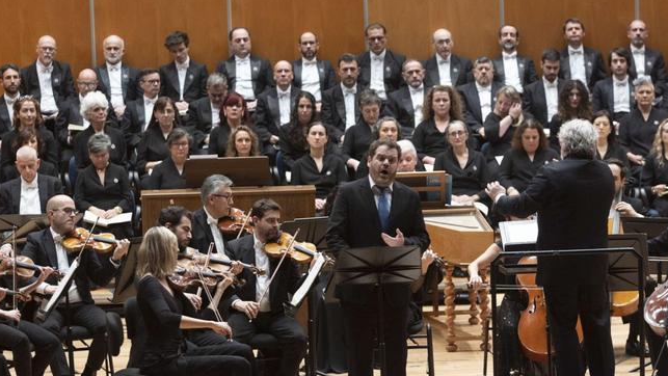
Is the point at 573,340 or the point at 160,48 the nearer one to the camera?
the point at 573,340

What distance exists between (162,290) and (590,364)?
183cm

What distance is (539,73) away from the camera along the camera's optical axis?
23137 mm

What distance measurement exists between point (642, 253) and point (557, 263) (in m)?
1.72

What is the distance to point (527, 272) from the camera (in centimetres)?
1095

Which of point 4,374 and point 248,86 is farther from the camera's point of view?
point 248,86

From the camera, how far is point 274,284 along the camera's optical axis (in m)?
12.4

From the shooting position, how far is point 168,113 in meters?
19.5

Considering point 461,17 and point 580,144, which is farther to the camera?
point 461,17

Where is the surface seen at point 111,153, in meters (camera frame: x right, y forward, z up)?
(-1.74, 19.40, 0.27)

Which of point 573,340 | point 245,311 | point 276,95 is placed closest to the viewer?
point 573,340

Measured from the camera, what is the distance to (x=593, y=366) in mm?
10256

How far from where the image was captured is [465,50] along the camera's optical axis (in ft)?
77.6

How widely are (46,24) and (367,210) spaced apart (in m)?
12.9

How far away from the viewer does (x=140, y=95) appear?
21405 mm

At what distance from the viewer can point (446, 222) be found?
14929 mm

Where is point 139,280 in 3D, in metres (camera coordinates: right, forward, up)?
(-0.83, 10.56, -0.40)

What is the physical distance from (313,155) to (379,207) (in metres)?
8.11

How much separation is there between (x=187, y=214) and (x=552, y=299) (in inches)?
125

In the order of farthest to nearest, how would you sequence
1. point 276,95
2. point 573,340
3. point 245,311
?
point 276,95
point 245,311
point 573,340

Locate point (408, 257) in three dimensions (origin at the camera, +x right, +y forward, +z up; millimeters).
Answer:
(301, 9941, -278)

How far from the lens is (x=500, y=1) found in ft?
78.0

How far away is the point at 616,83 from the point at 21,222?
8000 millimetres
